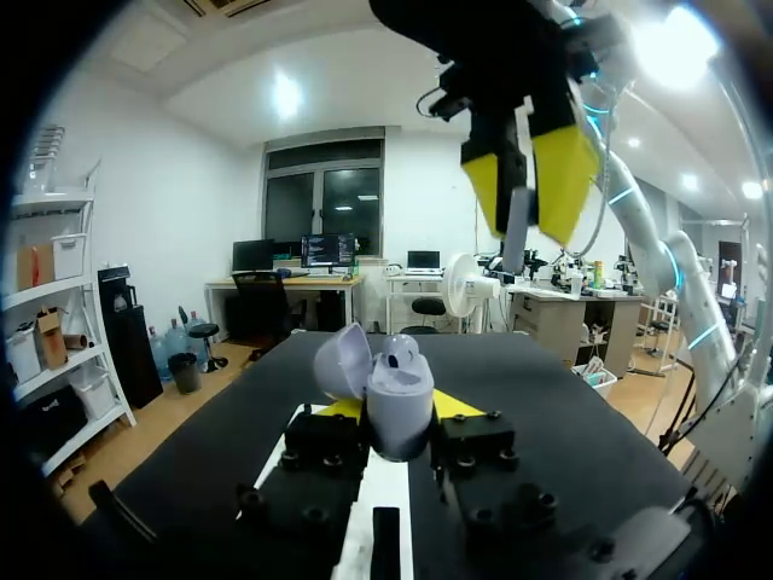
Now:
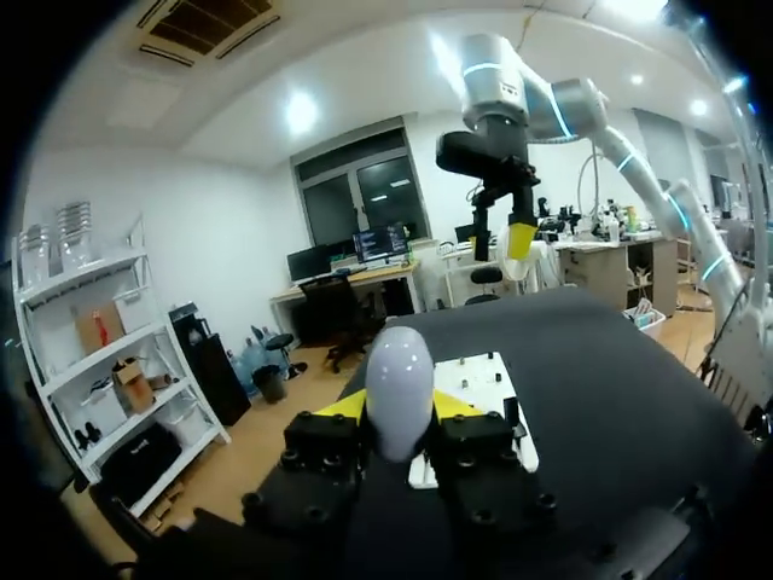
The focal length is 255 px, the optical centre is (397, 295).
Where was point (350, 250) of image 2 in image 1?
[297, 252]
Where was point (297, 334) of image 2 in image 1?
[225, 326]
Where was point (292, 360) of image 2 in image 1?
[214, 353]
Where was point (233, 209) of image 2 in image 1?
[194, 180]
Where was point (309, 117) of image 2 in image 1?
[296, 105]
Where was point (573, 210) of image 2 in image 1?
[536, 256]
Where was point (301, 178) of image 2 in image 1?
[269, 166]
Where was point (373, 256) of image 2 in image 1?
[317, 263]
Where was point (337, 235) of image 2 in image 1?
[289, 233]
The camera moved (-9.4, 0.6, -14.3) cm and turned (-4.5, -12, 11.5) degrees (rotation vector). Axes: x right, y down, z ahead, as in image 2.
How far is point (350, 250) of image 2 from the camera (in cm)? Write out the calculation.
Match in image 1: (297, 252)
Lens distortion: small
Without the rotation = (297, 252) rotated by (4.5, 12, -11.5) degrees = (345, 249)
Shift in x = 345 - 350 = -5 px, too small to triangulate
Depth ≈ 336.6 cm
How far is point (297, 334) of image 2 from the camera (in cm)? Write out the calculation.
Match in image 1: (225, 326)
Lens distortion: too large to triangulate
Depth ≈ 307.6 cm
